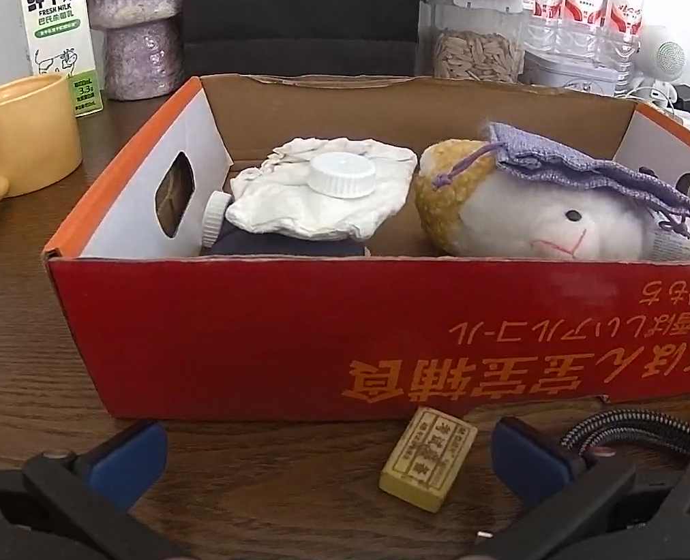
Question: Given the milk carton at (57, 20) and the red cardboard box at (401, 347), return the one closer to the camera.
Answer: red cardboard box

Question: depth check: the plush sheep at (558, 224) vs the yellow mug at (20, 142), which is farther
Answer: yellow mug

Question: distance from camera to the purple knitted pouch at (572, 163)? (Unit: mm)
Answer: 183

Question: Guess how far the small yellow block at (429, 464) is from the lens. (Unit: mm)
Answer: 146

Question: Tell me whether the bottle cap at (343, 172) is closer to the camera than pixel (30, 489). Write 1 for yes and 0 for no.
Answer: 0

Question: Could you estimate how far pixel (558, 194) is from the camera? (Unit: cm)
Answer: 18.8

